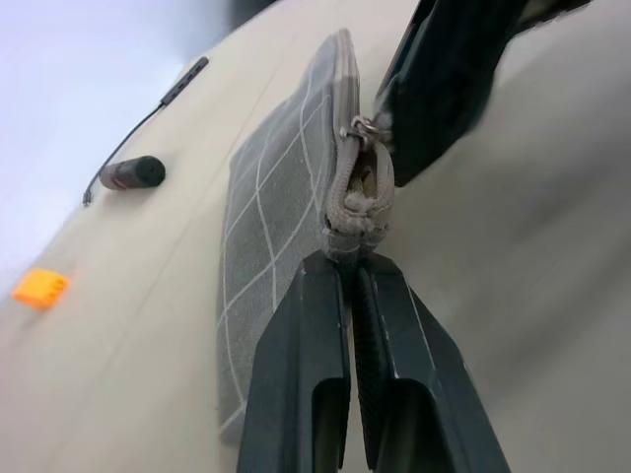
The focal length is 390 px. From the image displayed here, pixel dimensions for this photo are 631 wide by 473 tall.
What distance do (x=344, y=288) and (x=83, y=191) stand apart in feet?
2.23

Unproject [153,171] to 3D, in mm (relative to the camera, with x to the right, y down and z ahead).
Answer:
(-185, -76, 445)

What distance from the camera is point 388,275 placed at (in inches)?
3.07

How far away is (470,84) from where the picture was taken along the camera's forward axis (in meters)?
0.10

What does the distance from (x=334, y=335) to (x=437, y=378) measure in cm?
1.7

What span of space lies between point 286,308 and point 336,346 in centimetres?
1.3

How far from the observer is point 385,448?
6.5cm

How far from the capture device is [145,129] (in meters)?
0.66

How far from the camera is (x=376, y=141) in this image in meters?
0.09

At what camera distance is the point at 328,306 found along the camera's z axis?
69mm

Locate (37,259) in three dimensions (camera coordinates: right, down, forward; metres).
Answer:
(-0.425, 0.034, 0.592)

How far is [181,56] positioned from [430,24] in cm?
80.7

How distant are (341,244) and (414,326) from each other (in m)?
0.02

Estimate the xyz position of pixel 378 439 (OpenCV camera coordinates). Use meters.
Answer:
(0.011, 0.034, 0.065)

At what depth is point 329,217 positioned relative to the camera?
0.08 metres

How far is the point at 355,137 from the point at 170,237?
0.917 feet

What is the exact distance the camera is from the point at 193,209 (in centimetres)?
34.3

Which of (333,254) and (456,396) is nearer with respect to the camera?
(456,396)

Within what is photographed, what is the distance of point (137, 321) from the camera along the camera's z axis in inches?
11.19
